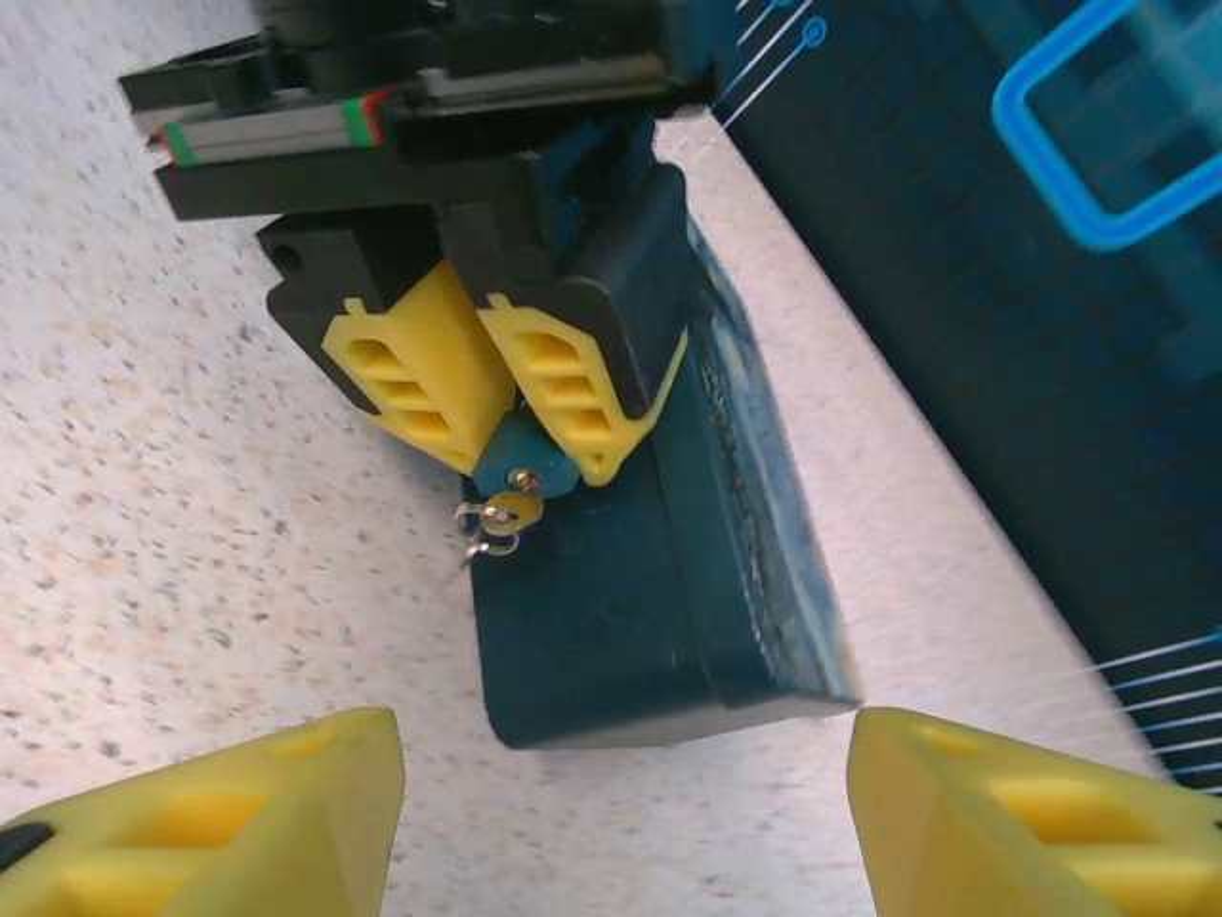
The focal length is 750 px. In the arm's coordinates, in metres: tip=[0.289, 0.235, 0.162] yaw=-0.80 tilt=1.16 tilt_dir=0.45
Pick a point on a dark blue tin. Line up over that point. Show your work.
Dark blue tin: at (631, 593)
Where the gripper would land: (290, 862)
Offset right in the picture ≈ 0.040 m
Offset up in the picture ≈ 0.051 m
Picture right, in the arm's axes = (cos(yaw), sin(yaw)) = (cos(-0.80), sin(-0.80)) = (0.697, -0.717)
Picture up, in the arm's axes = (-sin(yaw), cos(yaw)) = (0.717, 0.697)
Move = offset right × picture right + offset up × picture up = 0.040 × (0.697, -0.717) + 0.051 × (0.717, 0.697) = (0.064, 0.007) m
Goal = tip + move = (0.289, 0.235) + (0.064, 0.007) = (0.353, 0.242) m
Distance to move = √(0.064² + 0.007²) = 0.064 m
Lined up to begin with (within 0.02 m)? 0.064 ≥ 0.02, so no
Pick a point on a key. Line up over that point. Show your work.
Key: at (505, 516)
Where the gripper would land: (290, 862)
Offset right in the picture ≈ 0.008 m
Offset up in the picture ≈ 0.062 m
Picture right, in the arm's axes = (cos(yaw), sin(yaw)) = (cos(-0.80), sin(-0.80)) = (0.697, -0.717)
Picture up, in the arm's axes = (-sin(yaw), cos(yaw)) = (0.717, 0.697)
Move = offset right × picture right + offset up × picture up = 0.008 × (0.697, -0.717) + 0.062 × (0.717, 0.697) = (0.050, 0.037) m
Goal = tip + move = (0.289, 0.235) + (0.050, 0.037) = (0.339, 0.272) m
Distance to move = √(0.050² + 0.037²) = 0.062 m
Lined up to begin with (within 0.02 m)? 0.062 ≥ 0.02, so no
